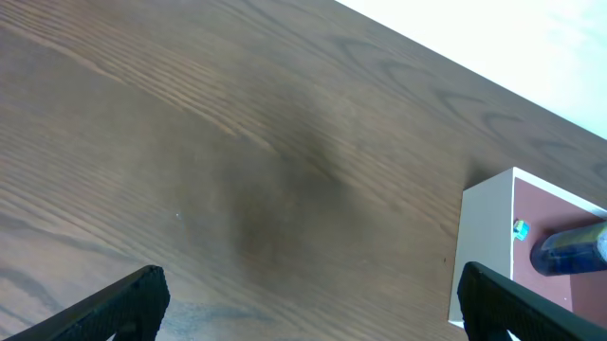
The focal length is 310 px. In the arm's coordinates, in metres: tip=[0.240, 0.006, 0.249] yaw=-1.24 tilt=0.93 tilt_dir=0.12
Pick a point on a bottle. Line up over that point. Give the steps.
Bottle: at (570, 254)
Where the gripper would land: (235, 305)
Error right in the image ≈ 0.386 m
Error up in the image ≈ 0.062 m
Image right, in the arm's axes = (cos(yaw), sin(yaw)) = (cos(-1.24), sin(-1.24)) = (0.325, -0.946)
Image up, in the arm's axes = (-sin(yaw), cos(yaw)) = (0.946, 0.325)
Move = error right × image right + error up × image up = 0.386 × (0.325, -0.946) + 0.062 × (0.946, 0.325) = (0.184, -0.345) m
Target = tip + move = (0.240, 0.006) + (0.184, -0.345) = (0.424, -0.339) m
Distance to move = √(0.184² + (-0.345)²) = 0.391 m
Already lined up (within 0.02 m)? 0.391 ≥ 0.02, so no
